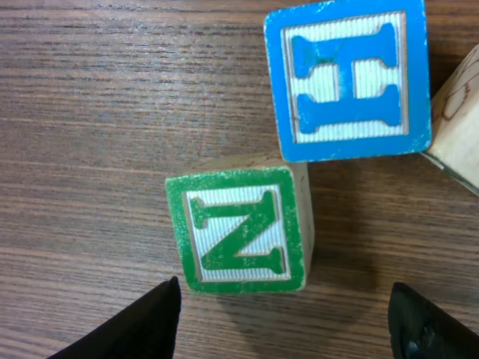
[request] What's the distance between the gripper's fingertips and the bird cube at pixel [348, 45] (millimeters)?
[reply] It's 70 millimeters.
